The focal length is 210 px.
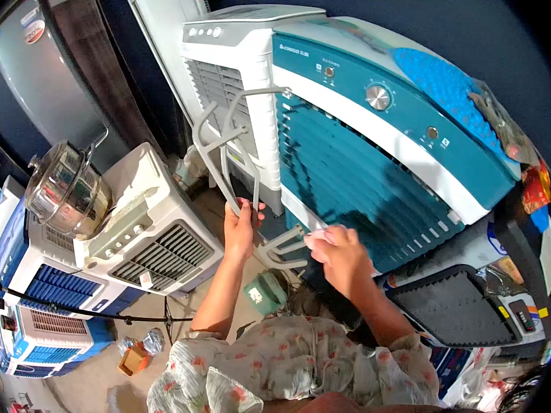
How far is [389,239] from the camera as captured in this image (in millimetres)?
568

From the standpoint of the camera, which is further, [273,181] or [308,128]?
[273,181]

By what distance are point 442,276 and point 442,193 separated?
1.040 ft

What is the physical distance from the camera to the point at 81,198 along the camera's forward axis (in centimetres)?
48.8

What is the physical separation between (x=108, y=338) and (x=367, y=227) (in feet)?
6.552

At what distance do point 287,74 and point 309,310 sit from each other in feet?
4.408

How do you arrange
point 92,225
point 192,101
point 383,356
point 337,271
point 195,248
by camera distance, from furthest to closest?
point 192,101 > point 195,248 > point 92,225 > point 337,271 > point 383,356

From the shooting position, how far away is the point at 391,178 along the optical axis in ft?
1.414

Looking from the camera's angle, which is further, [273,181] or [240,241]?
[273,181]

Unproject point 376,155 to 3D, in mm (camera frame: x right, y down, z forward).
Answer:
(230, -116, 432)

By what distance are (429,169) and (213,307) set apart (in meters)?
0.471

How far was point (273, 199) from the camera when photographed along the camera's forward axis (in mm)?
1324

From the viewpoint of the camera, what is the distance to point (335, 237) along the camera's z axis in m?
0.366

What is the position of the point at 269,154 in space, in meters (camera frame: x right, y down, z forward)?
(-0.022, -0.217, 0.872)

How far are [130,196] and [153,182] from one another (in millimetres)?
98

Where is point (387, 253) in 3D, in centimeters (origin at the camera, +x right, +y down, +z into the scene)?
(37.7, 15.3, 62.5)

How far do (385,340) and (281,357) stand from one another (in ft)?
0.685

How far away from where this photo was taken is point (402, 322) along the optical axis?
286 mm

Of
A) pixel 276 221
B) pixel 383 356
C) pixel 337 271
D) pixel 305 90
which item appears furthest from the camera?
pixel 276 221

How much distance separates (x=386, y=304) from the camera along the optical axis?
0.297m

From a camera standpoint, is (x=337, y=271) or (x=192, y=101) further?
(x=192, y=101)

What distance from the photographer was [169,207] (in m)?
0.637

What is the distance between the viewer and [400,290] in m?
0.688
